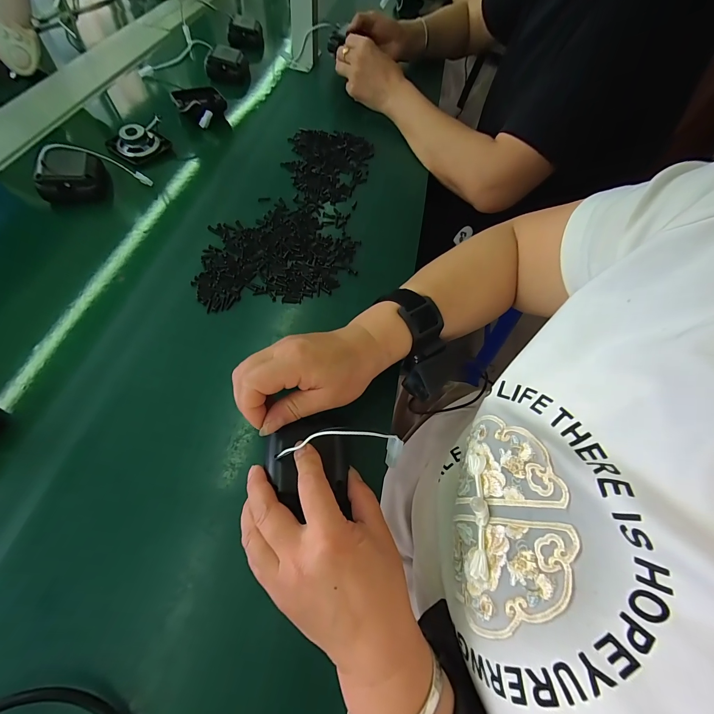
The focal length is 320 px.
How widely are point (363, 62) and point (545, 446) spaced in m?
0.613

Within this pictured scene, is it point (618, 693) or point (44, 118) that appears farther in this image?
point (44, 118)

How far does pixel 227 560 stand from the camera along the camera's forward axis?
231 mm

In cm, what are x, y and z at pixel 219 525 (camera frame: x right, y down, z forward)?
(-10.4, 12.8, 24.4)

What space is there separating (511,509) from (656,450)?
3.37 inches

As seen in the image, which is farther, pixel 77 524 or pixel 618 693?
pixel 77 524

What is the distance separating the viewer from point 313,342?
23.4 cm

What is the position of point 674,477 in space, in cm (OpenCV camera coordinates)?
(15.3, 5.8, 15.5)

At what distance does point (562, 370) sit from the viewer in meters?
0.221

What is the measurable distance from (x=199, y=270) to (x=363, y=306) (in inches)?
7.48

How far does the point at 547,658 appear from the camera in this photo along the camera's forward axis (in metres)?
0.158

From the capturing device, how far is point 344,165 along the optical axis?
0.485 metres

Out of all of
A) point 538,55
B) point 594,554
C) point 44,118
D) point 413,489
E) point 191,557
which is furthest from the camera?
point 44,118

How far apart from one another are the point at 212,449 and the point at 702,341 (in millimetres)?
327

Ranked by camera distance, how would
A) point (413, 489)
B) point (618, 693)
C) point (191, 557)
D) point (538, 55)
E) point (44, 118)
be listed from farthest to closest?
point (44, 118)
point (538, 55)
point (413, 489)
point (191, 557)
point (618, 693)

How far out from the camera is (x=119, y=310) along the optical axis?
1.092 ft

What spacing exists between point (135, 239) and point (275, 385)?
0.303 meters

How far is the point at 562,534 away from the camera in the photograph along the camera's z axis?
18.1 cm

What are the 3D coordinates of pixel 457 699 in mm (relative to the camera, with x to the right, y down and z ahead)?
(59, 199, 187)

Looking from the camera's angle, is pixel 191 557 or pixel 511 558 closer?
pixel 511 558

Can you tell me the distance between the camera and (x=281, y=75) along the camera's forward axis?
23.41 inches

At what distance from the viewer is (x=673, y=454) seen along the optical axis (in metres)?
0.158

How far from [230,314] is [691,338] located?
35.0 centimetres
